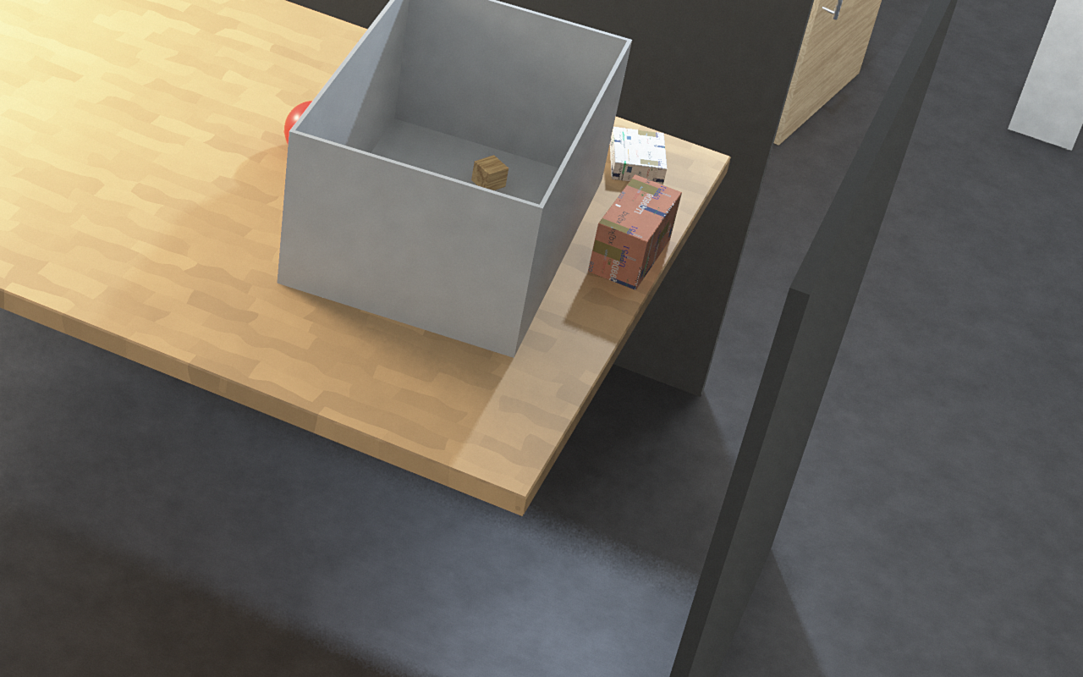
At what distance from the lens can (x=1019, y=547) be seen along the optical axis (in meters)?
3.074

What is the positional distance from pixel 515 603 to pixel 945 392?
990 mm

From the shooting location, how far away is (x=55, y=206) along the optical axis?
226.5cm

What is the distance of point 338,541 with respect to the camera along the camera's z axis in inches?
112.23

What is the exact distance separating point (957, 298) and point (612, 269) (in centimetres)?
145.2

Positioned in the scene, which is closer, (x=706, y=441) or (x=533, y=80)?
(x=533, y=80)

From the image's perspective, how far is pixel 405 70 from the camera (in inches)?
97.06

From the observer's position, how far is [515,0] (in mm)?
2921

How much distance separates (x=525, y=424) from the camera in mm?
2098

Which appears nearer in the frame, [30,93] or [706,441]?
[30,93]

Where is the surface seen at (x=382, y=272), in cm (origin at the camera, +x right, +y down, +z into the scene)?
(-18.6, -7.7, 216.2)

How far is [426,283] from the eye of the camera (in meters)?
2.153

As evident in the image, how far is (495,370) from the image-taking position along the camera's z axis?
2161 millimetres

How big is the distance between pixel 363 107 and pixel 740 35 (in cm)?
72.3

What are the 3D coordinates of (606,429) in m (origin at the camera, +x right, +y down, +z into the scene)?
(0.109, 0.154, 3.138)

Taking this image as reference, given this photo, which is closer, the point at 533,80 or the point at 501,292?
the point at 501,292

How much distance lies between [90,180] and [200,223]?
15.7 cm

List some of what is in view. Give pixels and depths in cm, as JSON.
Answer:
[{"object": "box", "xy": [634, 232], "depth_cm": 227.7}]
